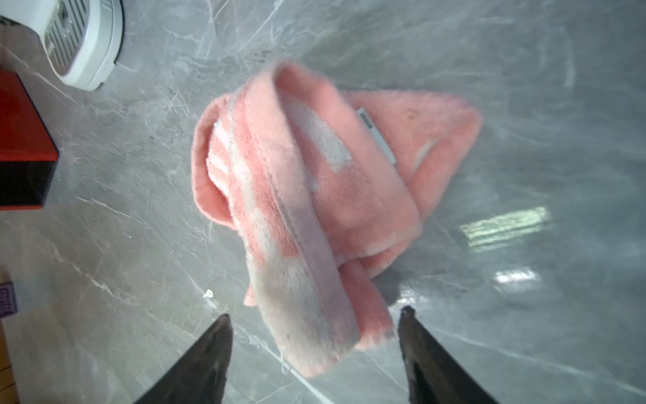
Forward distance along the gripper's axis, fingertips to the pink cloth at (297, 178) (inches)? Approximately 1.1 inches.
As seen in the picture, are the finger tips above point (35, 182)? No.
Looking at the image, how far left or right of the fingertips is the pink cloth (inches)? Left by 0.3 inches.
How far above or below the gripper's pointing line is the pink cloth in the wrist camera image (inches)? Up by 2.0 inches.
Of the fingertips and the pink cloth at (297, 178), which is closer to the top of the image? The pink cloth at (297, 178).
